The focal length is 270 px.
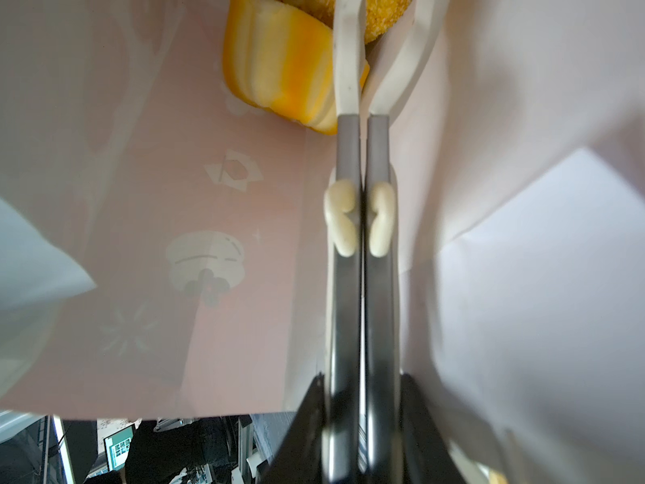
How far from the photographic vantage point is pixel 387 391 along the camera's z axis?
0.074 m

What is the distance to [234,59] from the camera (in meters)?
0.151

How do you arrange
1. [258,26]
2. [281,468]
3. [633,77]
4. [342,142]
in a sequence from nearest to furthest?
[633,77] < [281,468] < [342,142] < [258,26]

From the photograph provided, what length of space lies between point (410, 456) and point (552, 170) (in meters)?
0.071

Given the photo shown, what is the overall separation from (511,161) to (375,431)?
0.076 meters

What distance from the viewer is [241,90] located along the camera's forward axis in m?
0.162

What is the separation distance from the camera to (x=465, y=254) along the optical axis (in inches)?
3.16

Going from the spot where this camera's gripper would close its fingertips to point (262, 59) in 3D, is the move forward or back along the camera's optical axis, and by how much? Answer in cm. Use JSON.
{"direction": "forward", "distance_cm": 5.4}

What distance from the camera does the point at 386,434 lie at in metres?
0.071

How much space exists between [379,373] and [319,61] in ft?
0.486

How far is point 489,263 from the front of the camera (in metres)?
0.071

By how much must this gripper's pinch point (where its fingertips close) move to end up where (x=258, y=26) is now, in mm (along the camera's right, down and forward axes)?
(-44, -151, 46)

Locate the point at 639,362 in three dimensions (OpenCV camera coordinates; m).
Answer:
(0.061, 0.022, 0.045)

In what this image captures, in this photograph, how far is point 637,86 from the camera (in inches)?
1.68

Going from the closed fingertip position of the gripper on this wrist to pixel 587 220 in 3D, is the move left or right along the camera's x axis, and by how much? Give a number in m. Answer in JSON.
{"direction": "right", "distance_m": 0.043}

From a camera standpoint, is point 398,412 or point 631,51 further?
point 398,412

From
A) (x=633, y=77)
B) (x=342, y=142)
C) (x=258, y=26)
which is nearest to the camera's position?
(x=633, y=77)

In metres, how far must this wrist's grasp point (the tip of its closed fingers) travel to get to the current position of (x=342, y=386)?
0.023

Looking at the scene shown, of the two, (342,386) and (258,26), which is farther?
(258,26)

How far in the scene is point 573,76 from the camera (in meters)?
0.052

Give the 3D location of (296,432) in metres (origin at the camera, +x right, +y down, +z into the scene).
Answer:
(-0.006, 0.046, 0.073)

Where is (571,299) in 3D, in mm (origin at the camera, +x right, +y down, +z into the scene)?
(55, 12, 53)

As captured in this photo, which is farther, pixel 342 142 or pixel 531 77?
pixel 342 142

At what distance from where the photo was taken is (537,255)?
5.9cm

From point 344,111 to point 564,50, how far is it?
0.058 meters
